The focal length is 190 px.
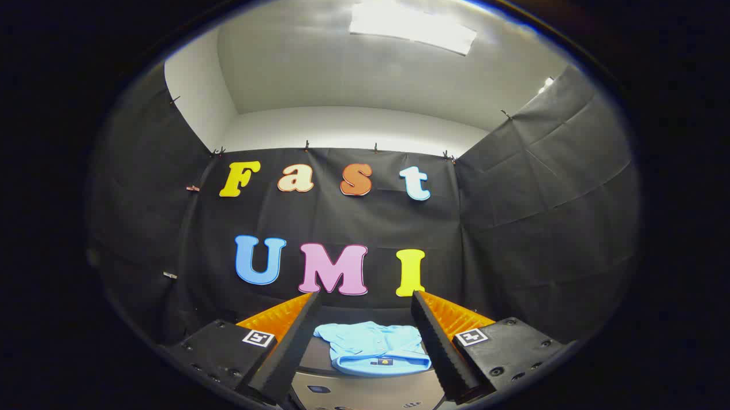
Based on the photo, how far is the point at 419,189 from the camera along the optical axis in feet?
4.02

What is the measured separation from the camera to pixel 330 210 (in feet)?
3.60

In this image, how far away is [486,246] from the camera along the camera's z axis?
2.841 feet

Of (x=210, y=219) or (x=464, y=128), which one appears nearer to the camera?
(x=210, y=219)

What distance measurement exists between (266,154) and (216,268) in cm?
99.7

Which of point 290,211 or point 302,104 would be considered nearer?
point 290,211

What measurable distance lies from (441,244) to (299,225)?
0.84 metres

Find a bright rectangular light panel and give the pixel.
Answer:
(413, 26)

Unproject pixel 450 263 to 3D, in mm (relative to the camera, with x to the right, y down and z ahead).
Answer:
(509, 396, 989)

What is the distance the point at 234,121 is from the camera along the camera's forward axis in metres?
1.99

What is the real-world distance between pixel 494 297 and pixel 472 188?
793mm

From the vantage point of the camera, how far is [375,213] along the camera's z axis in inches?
43.79

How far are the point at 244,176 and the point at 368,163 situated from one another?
35.61 inches

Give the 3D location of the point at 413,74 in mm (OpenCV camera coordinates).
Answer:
(566, -1825, 1691)

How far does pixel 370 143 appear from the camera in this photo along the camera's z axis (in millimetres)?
1493

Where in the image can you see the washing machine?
(363, 395)

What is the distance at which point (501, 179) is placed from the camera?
87.1cm

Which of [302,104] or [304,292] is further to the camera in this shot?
[302,104]

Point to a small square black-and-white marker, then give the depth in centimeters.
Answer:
(258, 338), 5.8 centimeters

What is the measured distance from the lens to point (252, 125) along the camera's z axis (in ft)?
6.37
